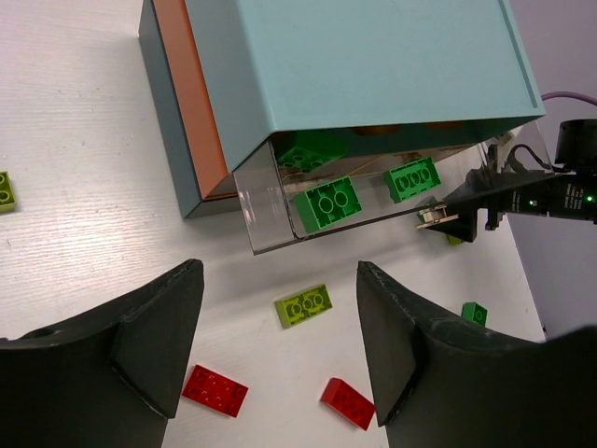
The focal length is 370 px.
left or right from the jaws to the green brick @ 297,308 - right
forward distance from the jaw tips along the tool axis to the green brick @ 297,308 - 12.2 cm
